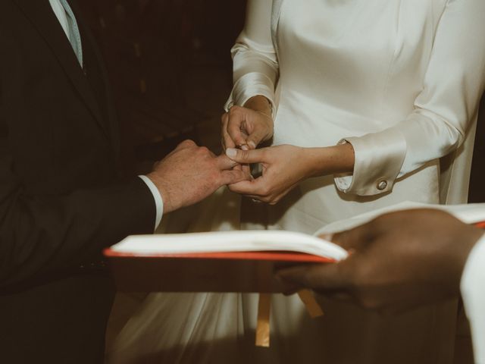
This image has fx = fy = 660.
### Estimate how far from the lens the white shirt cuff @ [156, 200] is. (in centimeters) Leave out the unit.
88.6

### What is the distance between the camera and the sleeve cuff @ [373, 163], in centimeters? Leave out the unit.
96.9

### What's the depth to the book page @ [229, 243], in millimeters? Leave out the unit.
681

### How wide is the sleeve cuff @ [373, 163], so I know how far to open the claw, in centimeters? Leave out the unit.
9.7

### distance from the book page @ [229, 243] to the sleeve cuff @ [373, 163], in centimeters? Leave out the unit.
36.6

